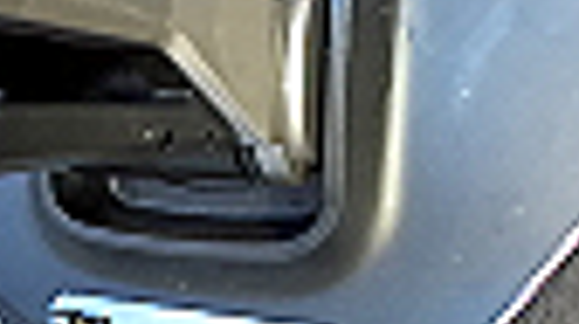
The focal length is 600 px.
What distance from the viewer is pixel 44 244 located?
0.439 meters

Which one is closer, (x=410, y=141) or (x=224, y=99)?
(x=224, y=99)

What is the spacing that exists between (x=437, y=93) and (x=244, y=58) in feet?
0.465

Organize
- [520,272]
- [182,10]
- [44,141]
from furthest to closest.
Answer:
[520,272] → [182,10] → [44,141]

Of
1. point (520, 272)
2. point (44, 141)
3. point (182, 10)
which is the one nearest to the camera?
point (44, 141)

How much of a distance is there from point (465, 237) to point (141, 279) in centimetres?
21.8

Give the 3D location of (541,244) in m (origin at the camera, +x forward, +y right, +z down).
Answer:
(0.357, 0.140, 0.048)

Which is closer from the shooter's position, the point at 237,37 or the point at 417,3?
the point at 237,37

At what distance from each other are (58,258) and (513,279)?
31.2 centimetres

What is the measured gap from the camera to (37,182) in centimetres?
41.3

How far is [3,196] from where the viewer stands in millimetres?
450

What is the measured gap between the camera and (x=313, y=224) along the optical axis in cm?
37.7

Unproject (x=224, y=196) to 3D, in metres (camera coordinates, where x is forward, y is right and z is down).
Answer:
(0.437, -0.048, 0.025)

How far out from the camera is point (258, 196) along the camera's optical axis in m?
0.429

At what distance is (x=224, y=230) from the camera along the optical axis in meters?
0.408

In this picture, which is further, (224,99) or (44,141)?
(224,99)

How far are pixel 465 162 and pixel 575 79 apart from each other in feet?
0.233

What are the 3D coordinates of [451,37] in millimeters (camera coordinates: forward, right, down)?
(374, 93, -71)

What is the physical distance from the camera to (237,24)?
27.5cm

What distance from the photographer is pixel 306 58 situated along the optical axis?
0.330 meters

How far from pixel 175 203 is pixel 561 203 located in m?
0.253

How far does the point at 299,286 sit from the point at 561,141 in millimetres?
172

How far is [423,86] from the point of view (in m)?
0.377
